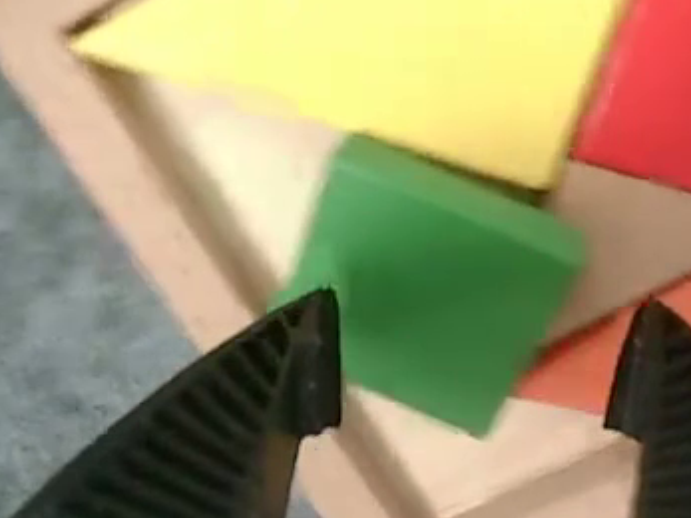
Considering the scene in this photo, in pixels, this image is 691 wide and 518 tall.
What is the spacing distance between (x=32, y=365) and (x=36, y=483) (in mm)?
24

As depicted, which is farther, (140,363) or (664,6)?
(140,363)

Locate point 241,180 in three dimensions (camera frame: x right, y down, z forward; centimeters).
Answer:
(-1.6, -1.2, 14.0)

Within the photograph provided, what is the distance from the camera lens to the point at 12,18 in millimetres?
127

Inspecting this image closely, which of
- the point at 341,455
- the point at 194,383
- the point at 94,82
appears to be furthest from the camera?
the point at 341,455

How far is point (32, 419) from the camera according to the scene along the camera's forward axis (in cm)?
16.2

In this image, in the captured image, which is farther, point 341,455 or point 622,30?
point 341,455

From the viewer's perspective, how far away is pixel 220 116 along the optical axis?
0.447 ft

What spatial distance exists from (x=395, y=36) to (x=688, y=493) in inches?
2.75

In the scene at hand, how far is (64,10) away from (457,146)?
0.192 feet

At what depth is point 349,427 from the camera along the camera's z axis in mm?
157

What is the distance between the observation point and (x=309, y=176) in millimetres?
139

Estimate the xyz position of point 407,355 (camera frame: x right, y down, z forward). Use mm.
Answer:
(9, 14, 132)

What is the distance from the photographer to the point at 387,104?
0.128m

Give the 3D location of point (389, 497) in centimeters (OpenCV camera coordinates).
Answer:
(0.8, 4.1, 16.0)

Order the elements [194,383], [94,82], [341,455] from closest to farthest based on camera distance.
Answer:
1. [194,383]
2. [94,82]
3. [341,455]

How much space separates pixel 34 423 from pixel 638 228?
4.19 inches

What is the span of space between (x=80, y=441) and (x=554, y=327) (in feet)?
0.276

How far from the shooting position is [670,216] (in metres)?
0.130

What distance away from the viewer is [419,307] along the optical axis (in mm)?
128

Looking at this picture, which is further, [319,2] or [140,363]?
[140,363]

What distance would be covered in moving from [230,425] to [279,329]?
0.018 m

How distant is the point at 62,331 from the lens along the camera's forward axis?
155 mm
